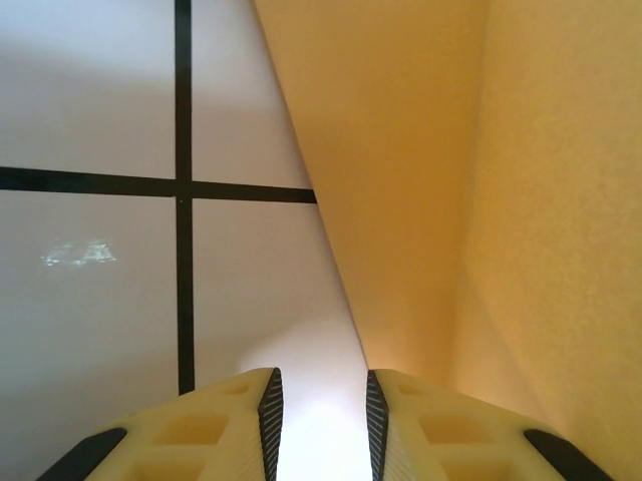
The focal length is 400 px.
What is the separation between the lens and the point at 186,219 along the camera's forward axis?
9.0 cm

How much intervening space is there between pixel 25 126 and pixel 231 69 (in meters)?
0.046

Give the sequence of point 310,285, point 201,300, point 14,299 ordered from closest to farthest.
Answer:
point 14,299, point 201,300, point 310,285

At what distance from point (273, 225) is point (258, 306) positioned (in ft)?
0.071

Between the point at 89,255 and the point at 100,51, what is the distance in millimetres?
40

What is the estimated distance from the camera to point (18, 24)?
0.224ft

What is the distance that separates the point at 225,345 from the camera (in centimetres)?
9.8

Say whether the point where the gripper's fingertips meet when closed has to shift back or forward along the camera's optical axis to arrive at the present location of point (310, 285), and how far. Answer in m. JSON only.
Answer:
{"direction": "forward", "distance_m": 0.022}

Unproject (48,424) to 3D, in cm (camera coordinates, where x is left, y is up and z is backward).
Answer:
(5.1, -3.4, -7.4)

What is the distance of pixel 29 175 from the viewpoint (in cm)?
7.0

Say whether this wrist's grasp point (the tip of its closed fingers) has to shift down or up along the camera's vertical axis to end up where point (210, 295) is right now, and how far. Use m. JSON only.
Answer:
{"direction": "up", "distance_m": 0.022}

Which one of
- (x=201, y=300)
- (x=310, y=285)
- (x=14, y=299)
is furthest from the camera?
(x=310, y=285)

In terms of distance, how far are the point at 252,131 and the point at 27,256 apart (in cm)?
5.6

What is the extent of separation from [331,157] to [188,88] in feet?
0.138

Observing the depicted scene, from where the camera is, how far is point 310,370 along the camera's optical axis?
11.7 cm

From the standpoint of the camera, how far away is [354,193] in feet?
0.381

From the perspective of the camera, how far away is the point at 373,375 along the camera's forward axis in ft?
0.289

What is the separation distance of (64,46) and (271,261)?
0.063 metres

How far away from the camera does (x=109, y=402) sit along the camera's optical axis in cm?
8.1

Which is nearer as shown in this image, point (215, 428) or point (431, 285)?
point (215, 428)

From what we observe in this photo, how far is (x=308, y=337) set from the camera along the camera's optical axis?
116 mm

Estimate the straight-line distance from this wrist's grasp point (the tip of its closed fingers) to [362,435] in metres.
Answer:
0.053

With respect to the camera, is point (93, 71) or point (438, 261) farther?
point (438, 261)

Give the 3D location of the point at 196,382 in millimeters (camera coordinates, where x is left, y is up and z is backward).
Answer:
(29, -33, -93)

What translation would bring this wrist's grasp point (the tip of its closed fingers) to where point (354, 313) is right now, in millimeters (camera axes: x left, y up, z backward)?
(-10, 12, -32)

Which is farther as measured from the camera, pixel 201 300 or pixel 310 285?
pixel 310 285

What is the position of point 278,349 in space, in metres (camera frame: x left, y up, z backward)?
(0.011, -0.029, -0.109)
